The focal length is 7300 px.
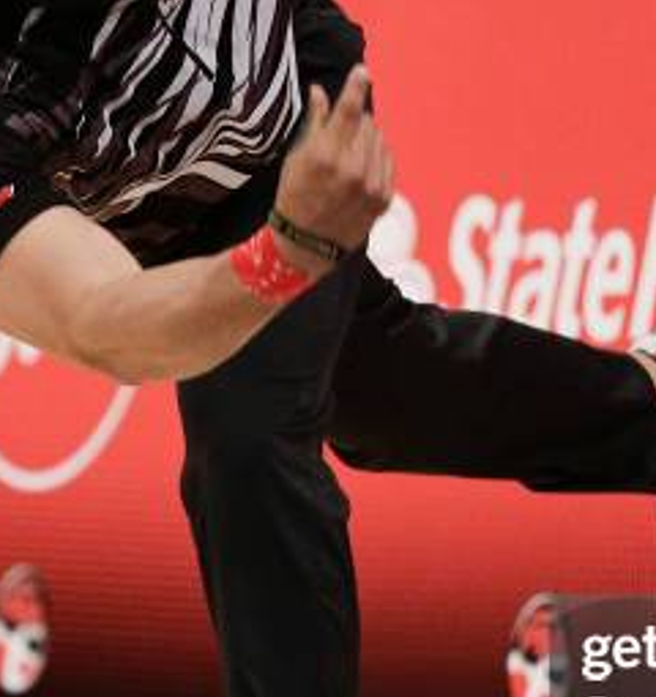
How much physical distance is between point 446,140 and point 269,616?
6.27 m

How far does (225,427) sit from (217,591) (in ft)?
0.91

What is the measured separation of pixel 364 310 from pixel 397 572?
4.90 m

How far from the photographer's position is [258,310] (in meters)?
8.78

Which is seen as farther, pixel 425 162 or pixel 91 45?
pixel 425 162

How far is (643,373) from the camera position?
13063 millimetres

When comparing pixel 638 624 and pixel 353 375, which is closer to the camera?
pixel 353 375

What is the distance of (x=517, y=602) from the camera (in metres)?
16.1

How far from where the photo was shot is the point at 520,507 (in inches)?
634

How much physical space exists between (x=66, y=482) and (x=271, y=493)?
6.98 m

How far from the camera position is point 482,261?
16451 millimetres

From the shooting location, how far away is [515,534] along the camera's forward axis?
1609cm

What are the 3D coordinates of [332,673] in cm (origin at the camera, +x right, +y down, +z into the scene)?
(1, 47, 1060)

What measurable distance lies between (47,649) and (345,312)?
267 inches

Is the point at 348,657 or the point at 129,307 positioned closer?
the point at 129,307

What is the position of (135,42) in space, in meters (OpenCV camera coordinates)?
(-0.27, -0.43, 10.27)

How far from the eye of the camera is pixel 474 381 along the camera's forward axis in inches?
469

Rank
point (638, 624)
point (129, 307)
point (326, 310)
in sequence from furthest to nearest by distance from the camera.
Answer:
point (638, 624), point (326, 310), point (129, 307)

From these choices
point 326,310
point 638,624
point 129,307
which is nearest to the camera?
point 129,307

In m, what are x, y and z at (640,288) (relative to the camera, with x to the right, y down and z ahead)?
(0.68, -0.13, 15.95)

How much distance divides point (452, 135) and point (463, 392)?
4849 mm

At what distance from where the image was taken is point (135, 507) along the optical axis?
56.4 feet

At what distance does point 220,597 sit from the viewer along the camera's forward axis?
10.6 metres
